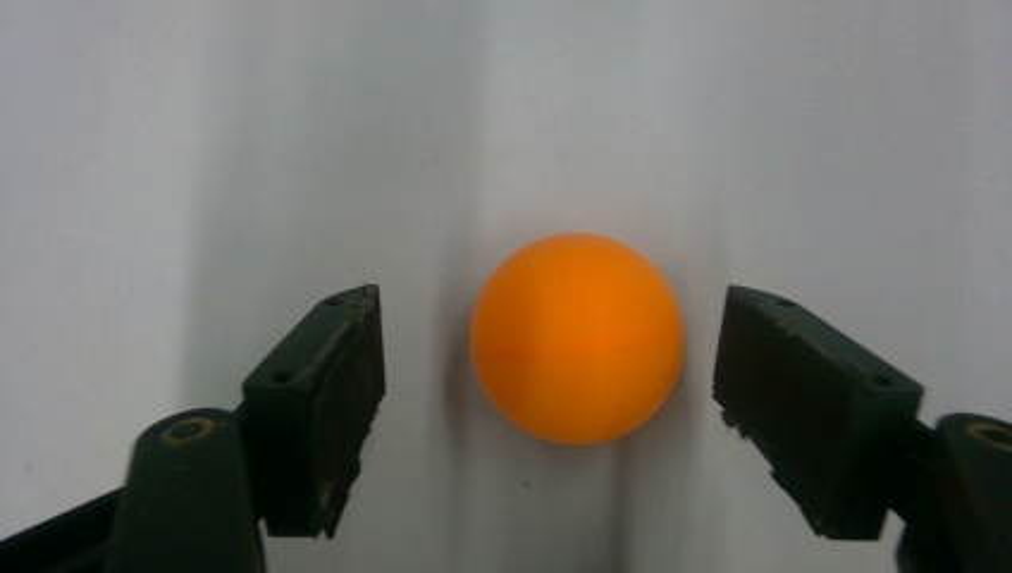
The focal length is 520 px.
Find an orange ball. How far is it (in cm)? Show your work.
Position in the image: (578, 337)
Edges: (471, 339), (681, 339)
Size in pixels = 681 − 471 = 210 px
True size ≈ 3.8 cm
Depth = focal length × true size ÷ size in pixels = 520 × 3.8 ÷ 210 = 9.4 cm
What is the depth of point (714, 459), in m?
0.118
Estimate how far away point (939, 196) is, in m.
0.116
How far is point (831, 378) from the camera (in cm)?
6.6
